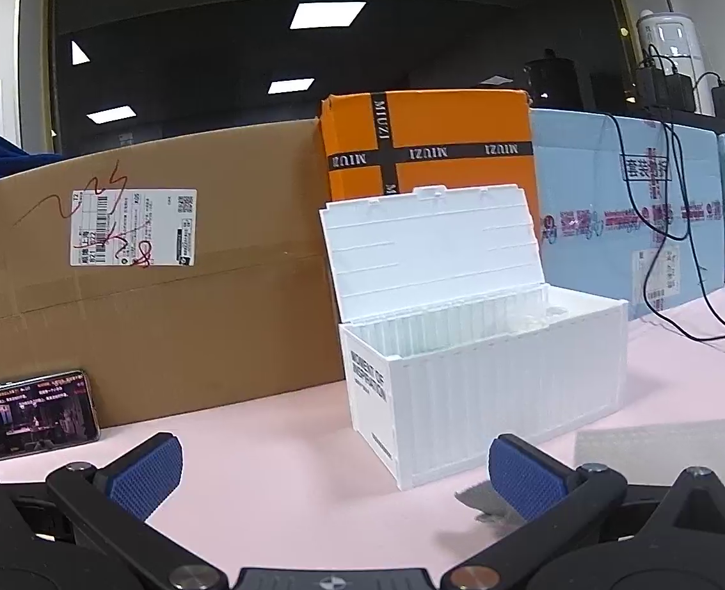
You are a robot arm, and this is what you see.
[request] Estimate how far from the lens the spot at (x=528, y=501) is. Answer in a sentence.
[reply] The depth at the spot at (x=528, y=501) is 11 cm.
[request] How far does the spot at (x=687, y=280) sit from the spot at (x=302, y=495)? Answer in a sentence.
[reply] The actual distance between the spot at (x=302, y=495) and the spot at (x=687, y=280) is close to 67 cm.
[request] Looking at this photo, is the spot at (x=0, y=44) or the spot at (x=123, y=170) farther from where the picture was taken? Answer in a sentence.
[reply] Of the spot at (x=0, y=44) and the spot at (x=123, y=170), the more distant from the viewpoint is the spot at (x=0, y=44).
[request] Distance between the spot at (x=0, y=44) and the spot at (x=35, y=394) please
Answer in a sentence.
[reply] The distance of the spot at (x=0, y=44) from the spot at (x=35, y=394) is about 166 cm.
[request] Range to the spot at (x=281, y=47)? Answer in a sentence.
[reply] Measured from the camera, the spot at (x=281, y=47) is 372 cm away.
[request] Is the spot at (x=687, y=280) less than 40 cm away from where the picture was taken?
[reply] no
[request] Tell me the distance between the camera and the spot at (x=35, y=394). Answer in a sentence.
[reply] From the lens, the spot at (x=35, y=394) is about 40 cm away.
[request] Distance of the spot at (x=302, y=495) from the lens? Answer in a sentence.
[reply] The picture puts the spot at (x=302, y=495) at a depth of 32 cm.
